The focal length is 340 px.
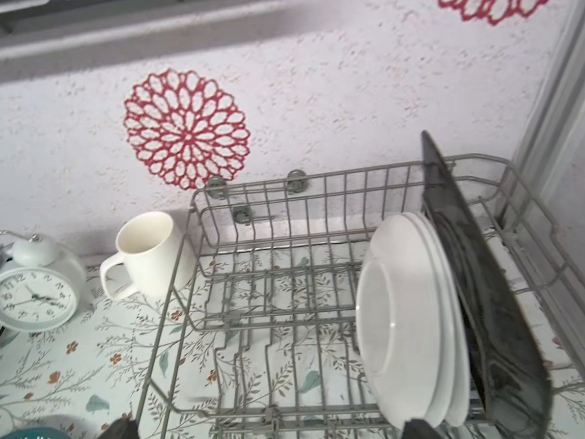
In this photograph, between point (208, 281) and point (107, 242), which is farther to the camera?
point (107, 242)

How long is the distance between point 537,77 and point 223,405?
51.6cm

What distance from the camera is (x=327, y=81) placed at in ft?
1.431

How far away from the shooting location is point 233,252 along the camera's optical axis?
1.745ft

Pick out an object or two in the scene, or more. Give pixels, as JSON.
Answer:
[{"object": "grey wire dish rack", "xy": [314, 180]}]

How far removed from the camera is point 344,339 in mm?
417

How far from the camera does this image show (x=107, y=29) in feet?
1.271

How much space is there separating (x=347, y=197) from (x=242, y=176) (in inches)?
6.48

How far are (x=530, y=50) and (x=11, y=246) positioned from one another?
66.1cm

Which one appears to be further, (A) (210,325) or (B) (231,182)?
(B) (231,182)

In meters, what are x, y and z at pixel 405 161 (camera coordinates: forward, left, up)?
(0.510, -0.159, 0.076)

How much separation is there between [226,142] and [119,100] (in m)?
0.144

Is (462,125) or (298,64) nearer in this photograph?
(298,64)

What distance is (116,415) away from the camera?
0.372 metres

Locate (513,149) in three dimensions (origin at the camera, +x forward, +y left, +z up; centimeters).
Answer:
(50.3, -30.3, 8.8)

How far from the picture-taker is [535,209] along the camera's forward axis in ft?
1.616

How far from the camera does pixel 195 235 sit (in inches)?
21.90

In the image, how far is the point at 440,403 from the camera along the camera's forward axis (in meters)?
0.253
